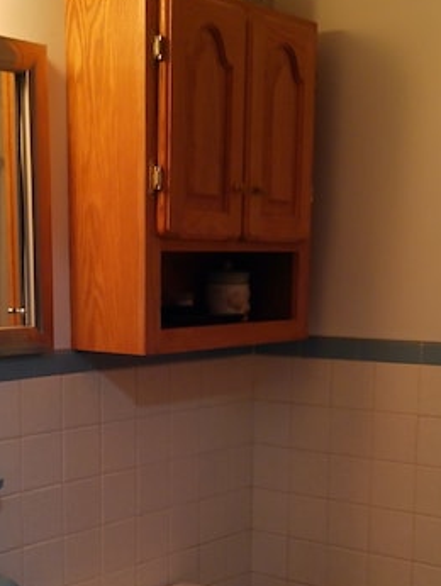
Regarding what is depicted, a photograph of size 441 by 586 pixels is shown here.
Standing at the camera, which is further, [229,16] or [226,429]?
[226,429]

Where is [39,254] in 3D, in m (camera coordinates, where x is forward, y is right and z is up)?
(1.88, -0.34, 0.07)

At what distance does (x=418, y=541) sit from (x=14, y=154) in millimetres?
1190

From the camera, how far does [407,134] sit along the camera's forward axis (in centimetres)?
225

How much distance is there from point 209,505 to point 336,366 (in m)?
0.44

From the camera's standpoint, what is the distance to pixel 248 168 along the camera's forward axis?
208cm

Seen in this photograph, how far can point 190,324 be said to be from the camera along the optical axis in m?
2.08

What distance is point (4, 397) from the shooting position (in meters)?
1.82

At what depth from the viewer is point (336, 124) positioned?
2.36 m

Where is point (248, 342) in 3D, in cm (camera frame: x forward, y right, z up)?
(213, 6, -11)

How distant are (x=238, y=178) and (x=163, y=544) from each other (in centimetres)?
81

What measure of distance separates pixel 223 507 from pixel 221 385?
298mm

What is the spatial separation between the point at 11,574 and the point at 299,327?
84cm

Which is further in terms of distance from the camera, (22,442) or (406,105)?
(406,105)

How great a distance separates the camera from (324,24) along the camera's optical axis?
7.78ft

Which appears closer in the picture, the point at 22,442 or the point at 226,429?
the point at 22,442

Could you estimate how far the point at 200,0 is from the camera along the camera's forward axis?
1964 millimetres

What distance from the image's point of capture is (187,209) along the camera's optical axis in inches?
76.2

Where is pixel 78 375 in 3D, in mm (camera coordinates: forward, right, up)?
(1978, -282, -163)

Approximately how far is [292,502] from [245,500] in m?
0.13

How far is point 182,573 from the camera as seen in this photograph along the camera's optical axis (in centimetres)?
224
